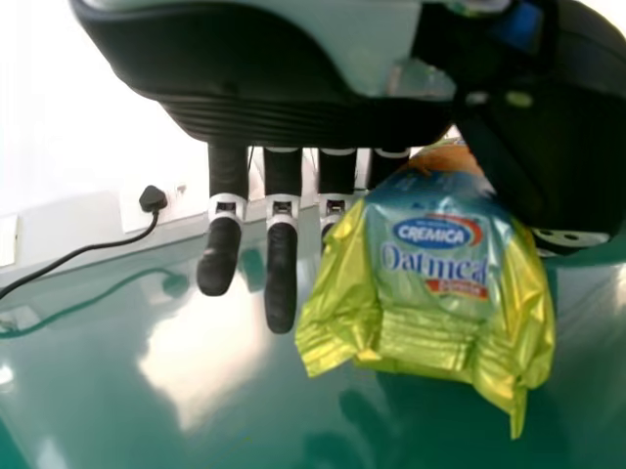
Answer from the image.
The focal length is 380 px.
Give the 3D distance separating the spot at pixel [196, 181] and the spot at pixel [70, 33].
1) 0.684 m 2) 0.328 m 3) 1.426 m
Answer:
2
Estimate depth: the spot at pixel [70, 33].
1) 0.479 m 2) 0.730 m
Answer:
1
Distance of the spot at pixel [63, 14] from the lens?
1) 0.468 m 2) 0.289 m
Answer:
1
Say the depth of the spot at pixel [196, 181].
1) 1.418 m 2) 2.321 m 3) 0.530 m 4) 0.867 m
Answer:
3
